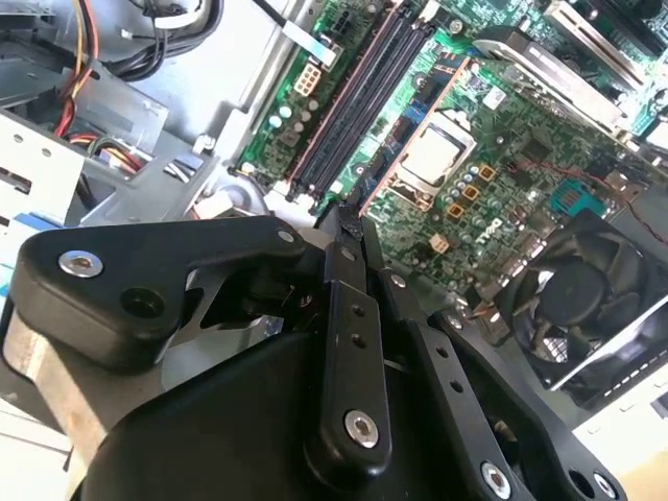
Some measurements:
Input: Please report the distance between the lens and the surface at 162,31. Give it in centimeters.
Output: 26.0 centimeters.
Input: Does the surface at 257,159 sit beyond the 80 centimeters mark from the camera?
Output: No.
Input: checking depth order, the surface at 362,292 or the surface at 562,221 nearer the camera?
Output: The surface at 362,292.
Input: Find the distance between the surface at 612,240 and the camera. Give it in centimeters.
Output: 25.1 centimeters.
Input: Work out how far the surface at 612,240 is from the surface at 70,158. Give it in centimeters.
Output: 29.0 centimeters.
